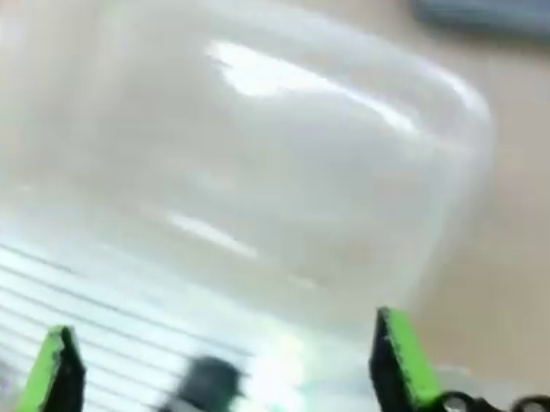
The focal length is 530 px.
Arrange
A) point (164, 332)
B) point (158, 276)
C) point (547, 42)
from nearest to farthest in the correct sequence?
point (547, 42), point (158, 276), point (164, 332)

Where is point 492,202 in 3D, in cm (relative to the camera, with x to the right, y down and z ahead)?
(17.2, -0.3, 39.2)

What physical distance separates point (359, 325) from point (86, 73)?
0.317m

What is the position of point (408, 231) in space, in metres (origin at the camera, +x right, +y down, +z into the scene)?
(0.106, 0.020, 0.406)

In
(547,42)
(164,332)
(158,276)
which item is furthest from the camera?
(164,332)

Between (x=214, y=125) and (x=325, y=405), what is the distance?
1.051 feet

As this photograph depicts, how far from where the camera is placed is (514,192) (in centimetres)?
38.8

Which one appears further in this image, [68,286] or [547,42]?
[68,286]

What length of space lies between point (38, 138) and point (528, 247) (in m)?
0.430

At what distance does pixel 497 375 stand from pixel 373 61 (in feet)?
0.927

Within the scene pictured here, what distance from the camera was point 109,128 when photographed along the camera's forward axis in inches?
16.97

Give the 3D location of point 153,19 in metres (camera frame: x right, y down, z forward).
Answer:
(-0.099, -0.155, 0.410)

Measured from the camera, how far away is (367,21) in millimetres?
384

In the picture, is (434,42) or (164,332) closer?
(434,42)

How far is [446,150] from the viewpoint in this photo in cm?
39.1

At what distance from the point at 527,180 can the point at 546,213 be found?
0.106 feet

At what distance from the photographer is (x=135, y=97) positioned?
423 mm

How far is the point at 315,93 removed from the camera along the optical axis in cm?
40.0

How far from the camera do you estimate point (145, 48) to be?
1.360 feet

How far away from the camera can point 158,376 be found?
2.065 ft

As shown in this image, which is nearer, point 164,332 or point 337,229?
point 337,229

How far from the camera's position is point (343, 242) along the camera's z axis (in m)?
0.416

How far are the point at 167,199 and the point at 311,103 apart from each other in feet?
0.467
